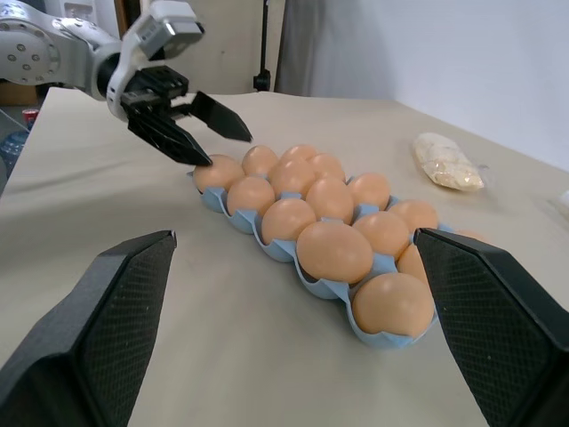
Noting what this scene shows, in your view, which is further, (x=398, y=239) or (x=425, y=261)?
(x=398, y=239)

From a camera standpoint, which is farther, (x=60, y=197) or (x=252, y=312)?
(x=60, y=197)

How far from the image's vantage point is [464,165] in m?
0.454

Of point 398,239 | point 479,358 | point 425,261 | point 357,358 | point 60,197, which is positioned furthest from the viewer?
point 60,197

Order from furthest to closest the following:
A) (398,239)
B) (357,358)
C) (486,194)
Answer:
(486,194), (398,239), (357,358)

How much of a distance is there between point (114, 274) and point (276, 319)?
0.559ft

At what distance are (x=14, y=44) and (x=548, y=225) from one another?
0.559 metres

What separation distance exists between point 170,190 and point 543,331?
0.343m

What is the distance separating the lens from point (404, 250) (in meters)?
0.256

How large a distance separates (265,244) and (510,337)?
0.686 ft

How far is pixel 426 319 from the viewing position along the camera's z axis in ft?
0.654

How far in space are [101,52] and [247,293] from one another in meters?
0.249

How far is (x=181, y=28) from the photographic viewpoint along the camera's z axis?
27.0cm

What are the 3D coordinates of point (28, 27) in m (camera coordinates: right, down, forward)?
(-0.200, -0.146, 0.276)

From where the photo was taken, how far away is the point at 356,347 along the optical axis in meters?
0.216

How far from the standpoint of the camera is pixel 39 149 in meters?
0.400

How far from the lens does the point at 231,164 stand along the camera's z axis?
1.052 feet

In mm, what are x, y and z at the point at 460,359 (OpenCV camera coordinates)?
(42, 34, 81)

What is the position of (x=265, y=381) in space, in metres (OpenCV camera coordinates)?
(-0.008, 0.091, 0.187)

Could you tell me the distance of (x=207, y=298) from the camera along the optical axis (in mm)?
236

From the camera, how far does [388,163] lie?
0.526m

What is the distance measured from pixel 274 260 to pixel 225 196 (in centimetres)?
7.1

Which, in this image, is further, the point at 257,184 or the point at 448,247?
the point at 257,184
